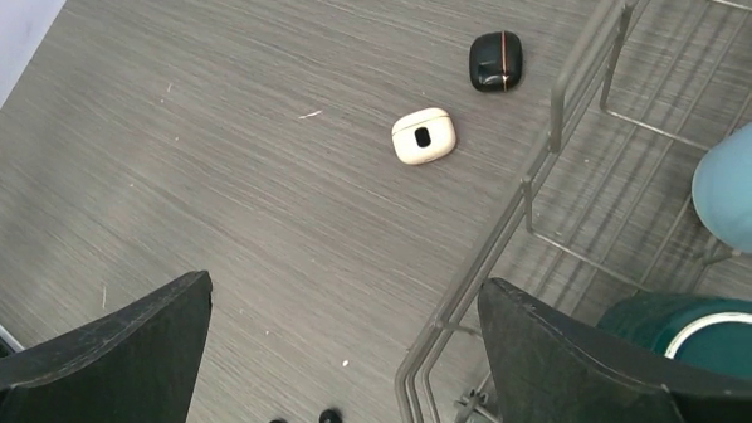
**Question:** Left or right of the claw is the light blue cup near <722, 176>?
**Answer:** right

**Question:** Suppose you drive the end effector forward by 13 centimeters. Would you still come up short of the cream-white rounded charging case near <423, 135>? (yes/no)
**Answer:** yes

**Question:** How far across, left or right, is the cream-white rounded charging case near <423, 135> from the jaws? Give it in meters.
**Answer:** 0.063 meters to the right

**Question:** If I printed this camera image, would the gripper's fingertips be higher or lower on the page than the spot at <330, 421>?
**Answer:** higher

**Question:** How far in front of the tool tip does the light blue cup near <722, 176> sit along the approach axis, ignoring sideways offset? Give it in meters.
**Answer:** 0.127 meters

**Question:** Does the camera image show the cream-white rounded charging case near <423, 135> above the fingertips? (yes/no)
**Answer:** yes

